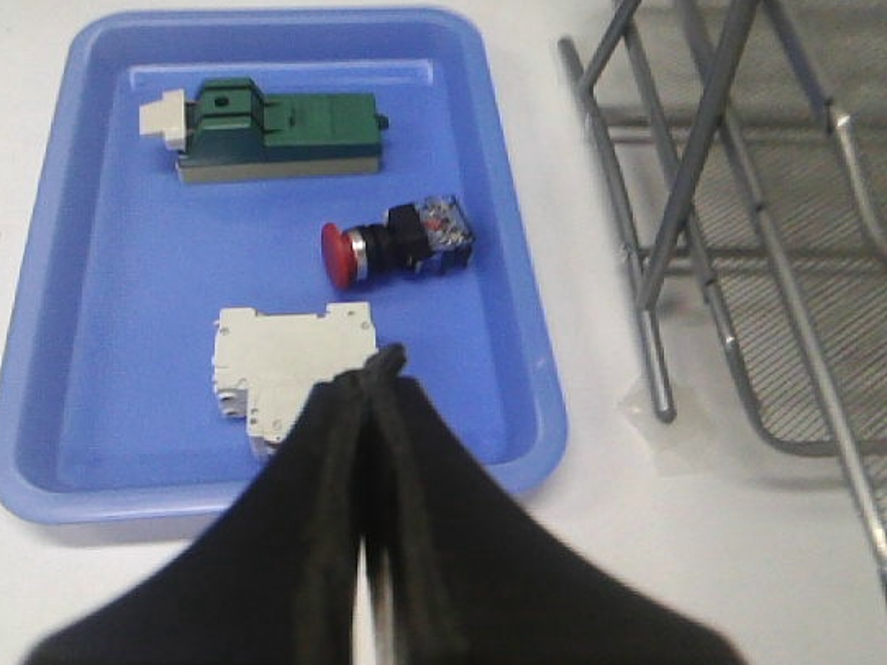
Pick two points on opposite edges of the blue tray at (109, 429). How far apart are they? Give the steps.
Physical size ≈ 25.9 cm
Edges: (22, 272), (524, 240)
Size in the image = √((524 - 22)² + (272 - 240)²) = 503 px
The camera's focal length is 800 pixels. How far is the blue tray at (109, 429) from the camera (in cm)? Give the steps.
Depth = focal length × physical size / size in the image = 800 × 25.9 / 503 = 41.2 cm
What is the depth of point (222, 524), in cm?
7.8
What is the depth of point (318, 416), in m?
0.104
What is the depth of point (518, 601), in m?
0.063
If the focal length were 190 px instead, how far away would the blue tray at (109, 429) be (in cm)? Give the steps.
Depth = focal length × physical size / size in the image = 190 × 25.9 / 503 = 9.8 cm
